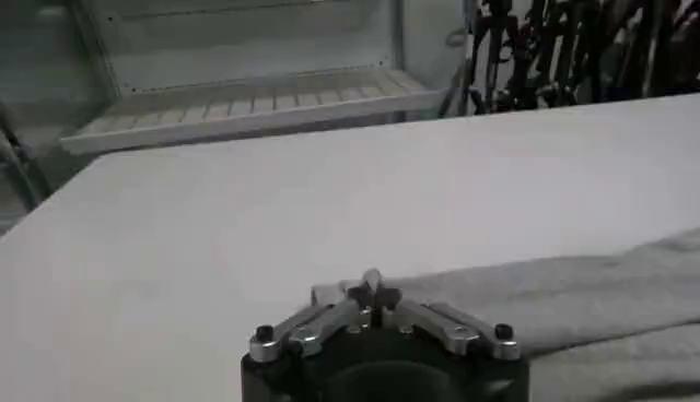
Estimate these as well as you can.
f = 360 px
Prompt: Which is further into the scene, the point at column 129, row 50 or the point at column 30, row 103? Format: JSON
Response: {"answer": "point at column 129, row 50"}

Prompt: Please report how much more distance separates the camera from the point at column 174, row 118 than from the point at column 46, row 258. Use centimetres. Format: JSON
Response: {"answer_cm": 57.6}

Prompt: Depth-wise, which is further back, the point at column 188, row 56 or the point at column 302, row 248? Format: JSON
Response: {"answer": "point at column 188, row 56"}

Prompt: How far does the point at column 211, row 285 lie from the point of view of this shot? Use centimetres. Format: JSON
Response: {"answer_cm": 28.5}

Prompt: Please give distance of the point at column 129, row 50 from the point at column 174, row 118. Use centimetres. Format: JSON
Response: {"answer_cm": 36.5}

